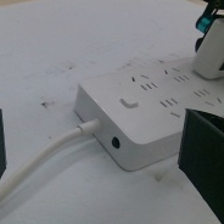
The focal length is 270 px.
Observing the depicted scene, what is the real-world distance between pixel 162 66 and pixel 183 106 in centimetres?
6.6

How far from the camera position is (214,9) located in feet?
0.922

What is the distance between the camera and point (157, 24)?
0.466 meters

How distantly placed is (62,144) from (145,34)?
28.4 centimetres

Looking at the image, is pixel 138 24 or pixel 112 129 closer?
pixel 112 129

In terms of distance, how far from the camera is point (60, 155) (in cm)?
19.9

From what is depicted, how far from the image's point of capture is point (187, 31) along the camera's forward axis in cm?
46.9

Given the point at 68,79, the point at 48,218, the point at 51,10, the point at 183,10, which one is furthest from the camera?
the point at 183,10

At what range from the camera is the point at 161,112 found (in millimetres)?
218

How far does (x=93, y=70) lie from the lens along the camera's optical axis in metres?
0.310

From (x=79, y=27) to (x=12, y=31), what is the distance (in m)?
0.101

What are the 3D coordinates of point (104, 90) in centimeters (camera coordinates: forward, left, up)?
(22.6, 0.8, 1.8)

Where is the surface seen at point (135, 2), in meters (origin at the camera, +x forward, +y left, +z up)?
(0.547, -0.044, 0.216)

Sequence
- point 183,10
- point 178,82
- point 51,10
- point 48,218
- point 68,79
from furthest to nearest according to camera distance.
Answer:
point 183,10, point 51,10, point 68,79, point 178,82, point 48,218

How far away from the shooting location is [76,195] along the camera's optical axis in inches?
6.89

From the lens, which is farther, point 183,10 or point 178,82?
point 183,10

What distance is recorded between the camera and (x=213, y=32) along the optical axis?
264mm

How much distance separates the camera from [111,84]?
23.5 cm

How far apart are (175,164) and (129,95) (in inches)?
2.63

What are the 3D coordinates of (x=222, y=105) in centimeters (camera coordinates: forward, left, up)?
(24.6, -9.3, 0.5)

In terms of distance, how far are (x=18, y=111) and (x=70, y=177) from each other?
0.271 feet

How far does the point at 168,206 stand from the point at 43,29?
0.968 feet
